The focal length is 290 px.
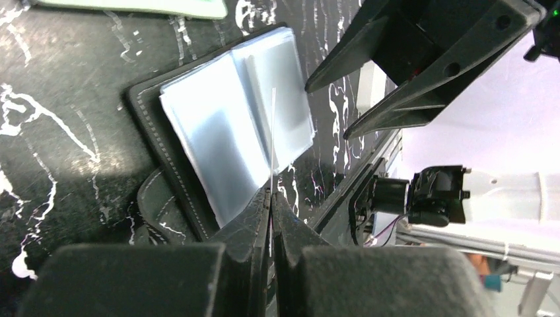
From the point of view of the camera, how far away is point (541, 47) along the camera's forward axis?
227 mm

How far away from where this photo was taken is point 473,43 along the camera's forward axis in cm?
17.0

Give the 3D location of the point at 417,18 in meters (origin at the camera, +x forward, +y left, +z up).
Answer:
(0.212, -0.107, 0.107)

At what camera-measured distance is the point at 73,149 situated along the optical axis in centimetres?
11.8

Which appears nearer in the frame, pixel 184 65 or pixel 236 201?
pixel 184 65

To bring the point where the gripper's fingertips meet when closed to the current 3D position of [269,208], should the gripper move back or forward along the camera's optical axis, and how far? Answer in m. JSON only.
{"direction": "back", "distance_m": 0.028}

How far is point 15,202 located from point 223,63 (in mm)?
119

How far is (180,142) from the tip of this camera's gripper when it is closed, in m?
0.056

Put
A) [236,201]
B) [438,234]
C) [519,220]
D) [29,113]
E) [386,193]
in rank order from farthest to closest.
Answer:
1. [438,234]
2. [386,193]
3. [519,220]
4. [236,201]
5. [29,113]

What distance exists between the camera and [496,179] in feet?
1.296

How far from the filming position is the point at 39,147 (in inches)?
4.25

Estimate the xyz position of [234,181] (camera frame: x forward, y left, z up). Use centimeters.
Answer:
(18.1, 2.5, -1.3)

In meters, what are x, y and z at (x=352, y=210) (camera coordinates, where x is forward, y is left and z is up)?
(0.436, -0.119, -0.075)

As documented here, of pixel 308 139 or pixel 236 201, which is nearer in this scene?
pixel 236 201

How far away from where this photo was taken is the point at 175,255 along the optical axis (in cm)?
3.3

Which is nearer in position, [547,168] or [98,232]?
[98,232]

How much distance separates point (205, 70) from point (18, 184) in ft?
0.321

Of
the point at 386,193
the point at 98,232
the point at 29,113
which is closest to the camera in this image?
the point at 29,113

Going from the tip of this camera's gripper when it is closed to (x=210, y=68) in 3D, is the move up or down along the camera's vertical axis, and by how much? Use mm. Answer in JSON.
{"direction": "up", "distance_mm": 70}

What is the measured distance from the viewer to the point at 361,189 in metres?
0.462

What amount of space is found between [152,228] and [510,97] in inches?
28.44

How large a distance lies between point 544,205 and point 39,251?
498 mm

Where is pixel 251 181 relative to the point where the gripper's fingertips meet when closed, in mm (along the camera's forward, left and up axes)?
(47, 13, 4)

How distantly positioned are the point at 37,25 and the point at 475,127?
76.1 cm

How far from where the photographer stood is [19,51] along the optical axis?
101 millimetres

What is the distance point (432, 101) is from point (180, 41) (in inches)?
7.22

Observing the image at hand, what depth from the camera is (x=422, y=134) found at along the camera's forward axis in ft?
2.321
